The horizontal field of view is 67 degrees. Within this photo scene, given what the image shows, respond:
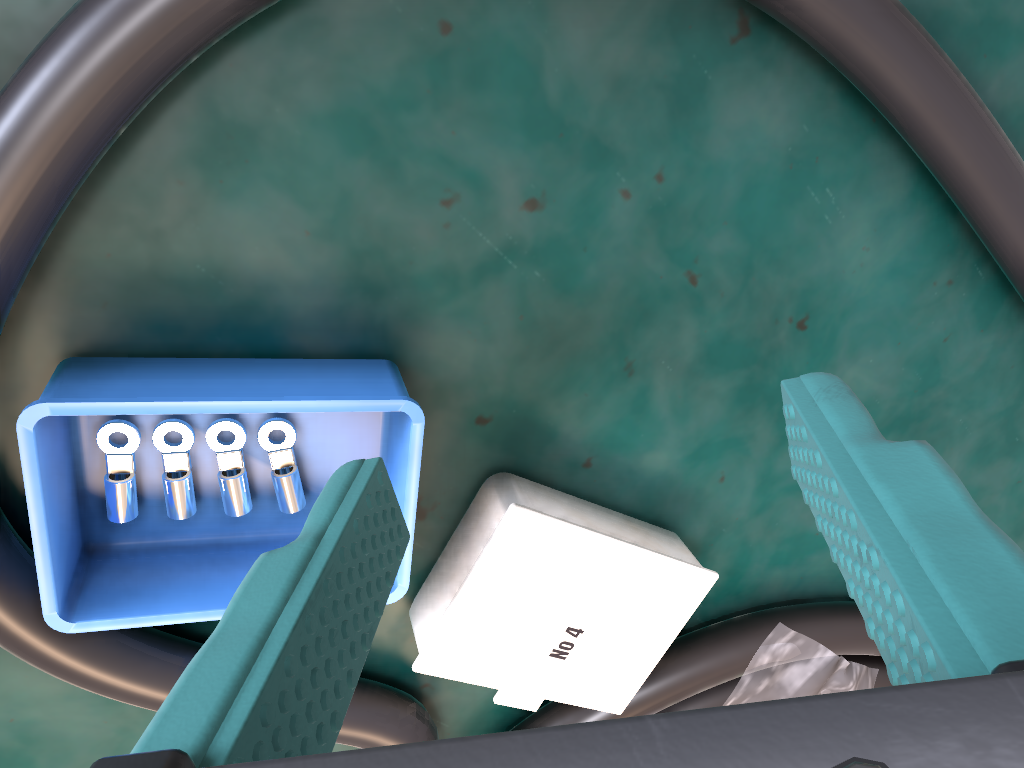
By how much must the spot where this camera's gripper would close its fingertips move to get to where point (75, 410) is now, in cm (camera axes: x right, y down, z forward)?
(-18.0, -0.5, 14.3)

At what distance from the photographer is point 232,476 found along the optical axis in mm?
368

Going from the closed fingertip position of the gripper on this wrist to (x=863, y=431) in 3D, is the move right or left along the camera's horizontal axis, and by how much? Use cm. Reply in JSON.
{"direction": "right", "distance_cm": 3.9}

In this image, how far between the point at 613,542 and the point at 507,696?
113 mm

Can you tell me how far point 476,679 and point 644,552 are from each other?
0.384ft

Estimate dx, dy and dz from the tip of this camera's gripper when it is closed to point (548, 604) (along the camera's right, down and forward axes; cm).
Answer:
(0.6, 10.4, 26.9)

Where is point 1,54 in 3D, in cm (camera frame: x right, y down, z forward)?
(-18.9, -12.2, 28.6)

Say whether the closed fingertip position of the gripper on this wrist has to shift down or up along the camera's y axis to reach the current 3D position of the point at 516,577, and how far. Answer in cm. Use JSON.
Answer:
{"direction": "down", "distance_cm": 8.6}

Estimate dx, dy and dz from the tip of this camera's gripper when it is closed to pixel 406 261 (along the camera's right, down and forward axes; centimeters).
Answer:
(-6.3, -7.3, 21.2)

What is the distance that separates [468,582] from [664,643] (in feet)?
0.459

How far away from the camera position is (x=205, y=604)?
352 millimetres

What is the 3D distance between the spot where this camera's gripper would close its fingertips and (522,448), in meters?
0.277

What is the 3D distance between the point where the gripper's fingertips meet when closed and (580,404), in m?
0.276

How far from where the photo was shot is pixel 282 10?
0.306 meters

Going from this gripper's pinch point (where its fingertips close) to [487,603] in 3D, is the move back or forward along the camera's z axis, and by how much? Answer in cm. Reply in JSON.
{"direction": "forward", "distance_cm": 25.6}

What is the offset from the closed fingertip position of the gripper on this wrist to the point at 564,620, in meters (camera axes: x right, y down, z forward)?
(0.015, 0.116, 0.278)

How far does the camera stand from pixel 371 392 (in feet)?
1.120

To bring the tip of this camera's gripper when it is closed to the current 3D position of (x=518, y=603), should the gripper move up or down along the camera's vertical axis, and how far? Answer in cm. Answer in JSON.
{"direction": "down", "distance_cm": 10.2}

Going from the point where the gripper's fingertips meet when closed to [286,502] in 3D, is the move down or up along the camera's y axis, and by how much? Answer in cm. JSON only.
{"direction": "down", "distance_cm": 4.3}

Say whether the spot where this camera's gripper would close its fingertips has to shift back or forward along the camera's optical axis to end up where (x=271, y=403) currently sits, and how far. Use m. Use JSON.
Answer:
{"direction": "forward", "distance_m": 0.164}
